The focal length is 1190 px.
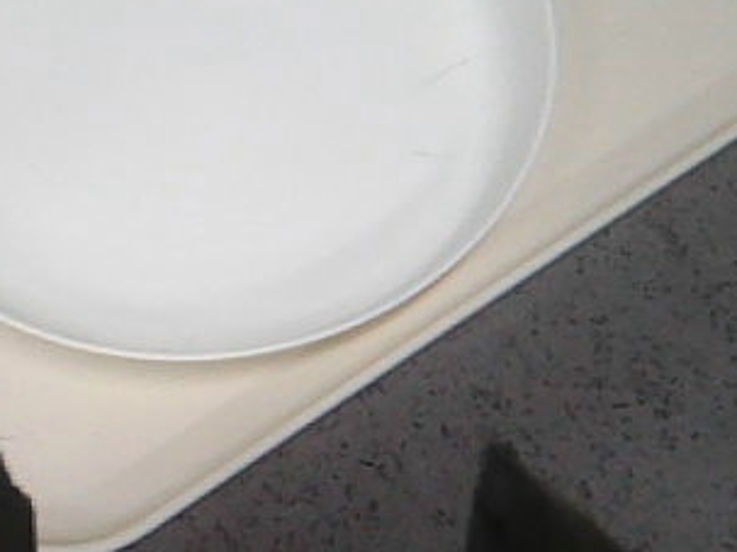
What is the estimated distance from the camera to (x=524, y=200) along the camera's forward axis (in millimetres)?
308

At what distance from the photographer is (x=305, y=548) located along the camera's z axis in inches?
10.37

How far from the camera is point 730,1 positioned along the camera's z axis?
1.115 ft

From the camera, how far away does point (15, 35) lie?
0.32 metres

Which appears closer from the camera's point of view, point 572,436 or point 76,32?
point 572,436

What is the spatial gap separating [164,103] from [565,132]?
10.5 cm

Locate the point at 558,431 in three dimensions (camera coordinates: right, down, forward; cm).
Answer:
(4.3, 3.6, 28.1)

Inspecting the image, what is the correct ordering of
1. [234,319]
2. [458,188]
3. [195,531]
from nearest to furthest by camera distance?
1. [195,531]
2. [234,319]
3. [458,188]

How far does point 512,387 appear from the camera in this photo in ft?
0.93

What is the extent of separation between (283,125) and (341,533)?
0.356 feet

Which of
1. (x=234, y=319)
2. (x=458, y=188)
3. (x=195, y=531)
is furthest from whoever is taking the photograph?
(x=458, y=188)

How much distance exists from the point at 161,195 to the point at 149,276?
0.02m

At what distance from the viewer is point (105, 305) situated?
28.5 cm

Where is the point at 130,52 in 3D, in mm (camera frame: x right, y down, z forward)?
(-64, -61, 318)

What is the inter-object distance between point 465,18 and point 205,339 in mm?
118

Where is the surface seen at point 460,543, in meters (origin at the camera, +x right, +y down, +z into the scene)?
(0.020, 0.059, 0.265)

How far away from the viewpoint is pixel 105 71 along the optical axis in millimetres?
315

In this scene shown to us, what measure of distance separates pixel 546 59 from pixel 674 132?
3.8 centimetres

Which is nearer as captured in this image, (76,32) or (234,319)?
(234,319)

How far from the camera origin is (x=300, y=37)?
12.78 inches

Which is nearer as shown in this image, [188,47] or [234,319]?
[234,319]

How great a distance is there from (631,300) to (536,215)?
3.1 cm

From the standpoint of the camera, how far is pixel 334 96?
317 mm
